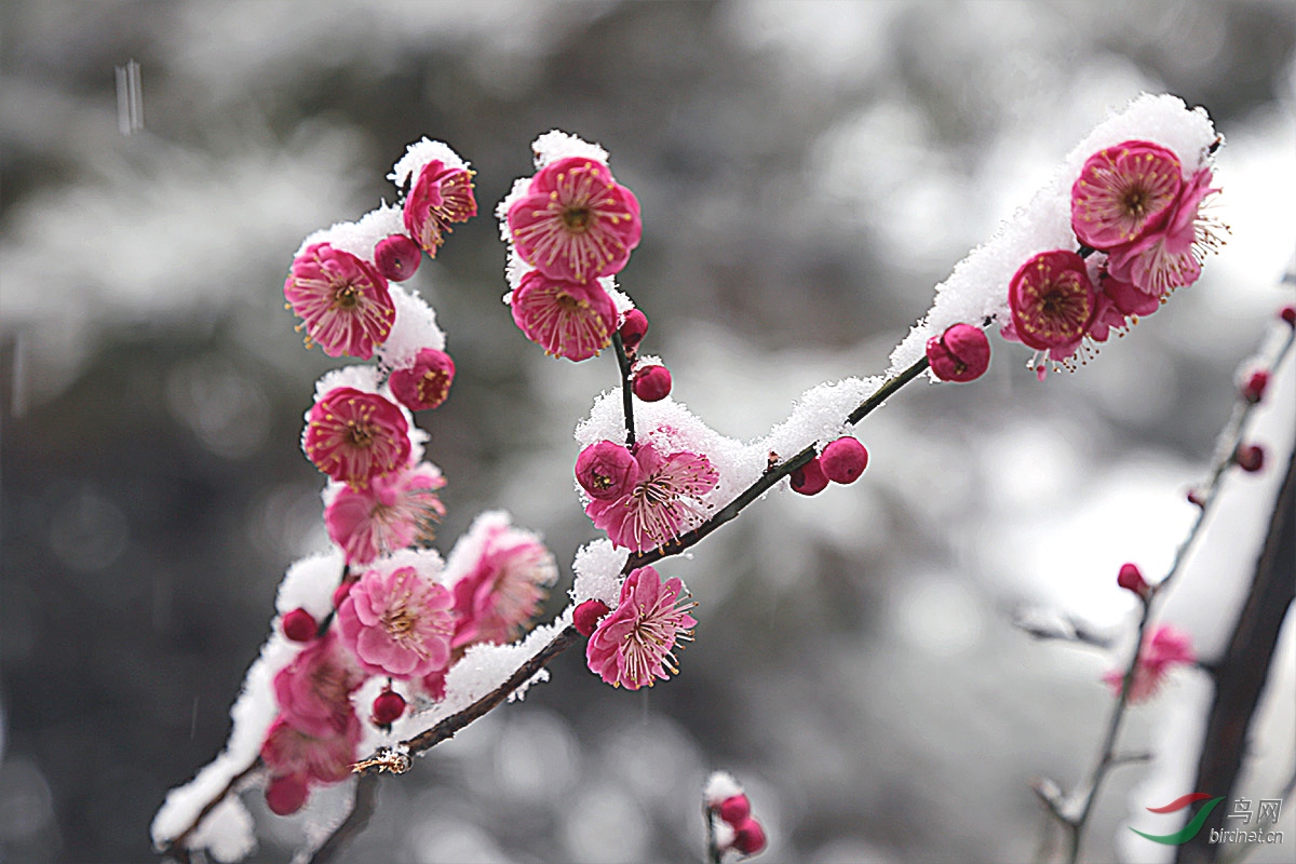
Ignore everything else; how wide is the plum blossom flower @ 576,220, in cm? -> 2.6 cm
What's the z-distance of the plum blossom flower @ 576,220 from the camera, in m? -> 0.218 m
